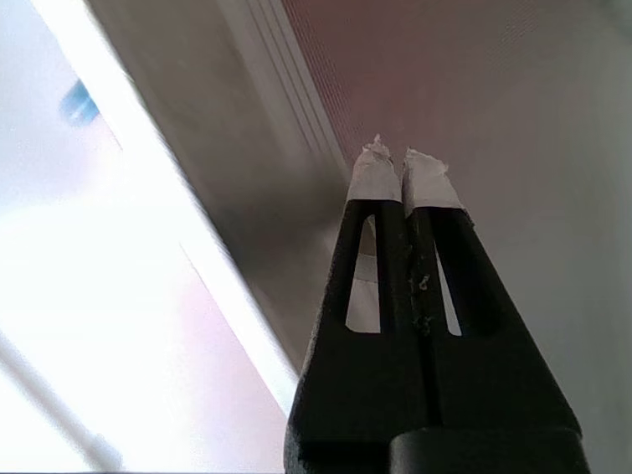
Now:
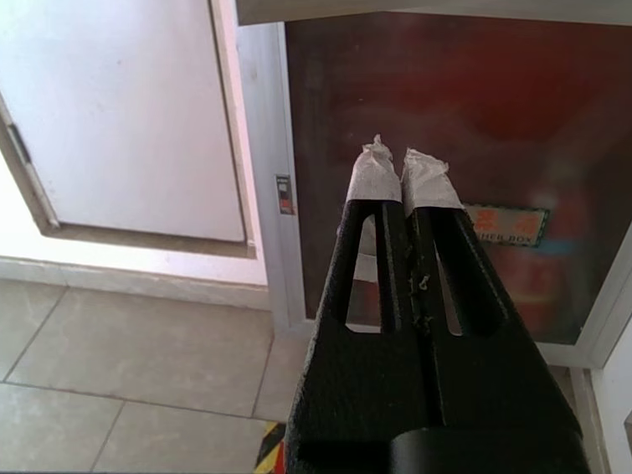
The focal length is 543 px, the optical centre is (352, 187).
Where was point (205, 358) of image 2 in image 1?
out of view
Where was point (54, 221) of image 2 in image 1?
out of view
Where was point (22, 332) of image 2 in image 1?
out of view
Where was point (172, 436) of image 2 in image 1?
out of view
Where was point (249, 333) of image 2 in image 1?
out of view
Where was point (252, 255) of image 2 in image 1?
out of view
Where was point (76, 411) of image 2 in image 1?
out of view
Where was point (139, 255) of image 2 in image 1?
out of view
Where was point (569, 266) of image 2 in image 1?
out of view
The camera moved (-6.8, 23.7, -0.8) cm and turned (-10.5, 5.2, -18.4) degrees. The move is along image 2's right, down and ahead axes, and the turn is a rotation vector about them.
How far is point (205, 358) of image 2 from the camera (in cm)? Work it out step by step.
In image 1: out of view, so can't triangulate
Depth ≈ 131.8 cm
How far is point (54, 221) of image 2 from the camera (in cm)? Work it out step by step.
In image 1: out of view, so can't triangulate
Depth ≈ 138.1 cm
